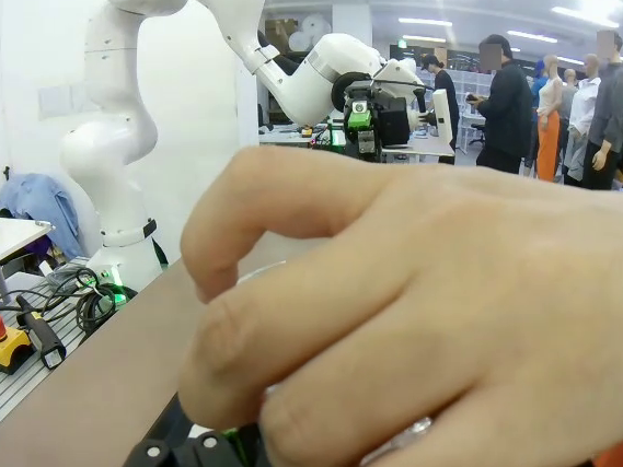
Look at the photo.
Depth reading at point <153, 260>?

0.86 m

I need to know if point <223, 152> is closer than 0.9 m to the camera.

no

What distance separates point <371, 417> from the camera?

0.07 m

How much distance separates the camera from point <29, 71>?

1.90 m

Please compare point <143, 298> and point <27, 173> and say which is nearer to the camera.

point <143, 298>

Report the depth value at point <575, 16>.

3.52 m

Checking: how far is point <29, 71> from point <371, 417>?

2.76 m

